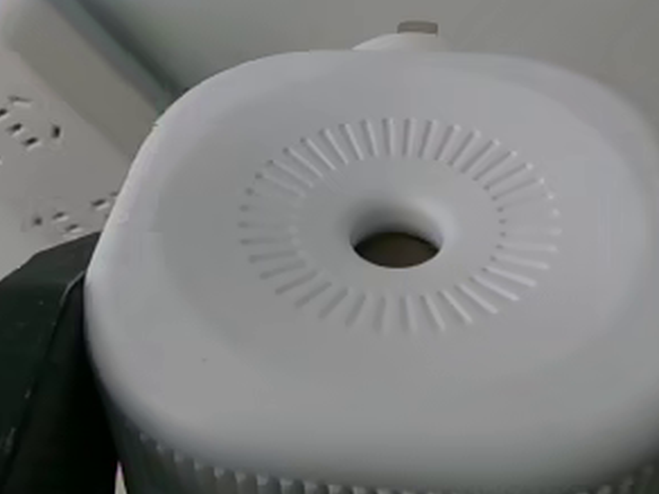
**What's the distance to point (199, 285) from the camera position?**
About 7.6 cm.

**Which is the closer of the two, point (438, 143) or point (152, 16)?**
Point (438, 143).

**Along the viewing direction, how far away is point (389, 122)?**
About 9.2 cm.

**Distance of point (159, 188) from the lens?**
About 8.4 cm.

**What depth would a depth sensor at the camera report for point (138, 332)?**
About 7.3 cm.

